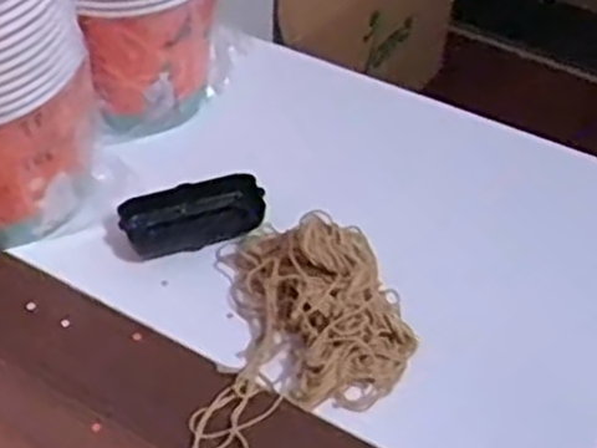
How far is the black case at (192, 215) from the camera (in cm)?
64.8
